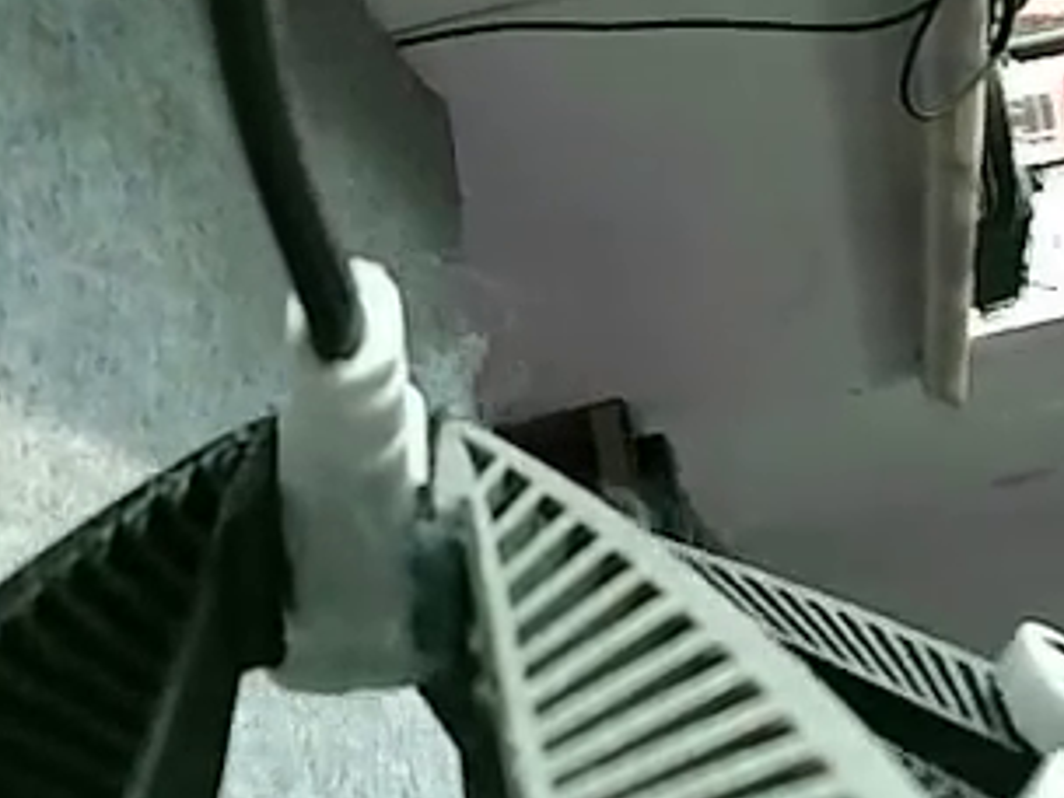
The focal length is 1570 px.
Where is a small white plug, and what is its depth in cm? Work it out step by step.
Position in the image: (355, 425)
Endpoints: (348, 691), (354, 261)
Size in the image = √((354 - 348)² + (691 - 261)²) = 430 px
Actual size ≈ 3.5 cm
Distance = focal length · actual size / size in the image = 1570 · 3.5 / 430 = 12.8 cm
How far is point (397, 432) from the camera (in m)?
0.12
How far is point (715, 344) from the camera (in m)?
1.09
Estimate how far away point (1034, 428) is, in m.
1.30
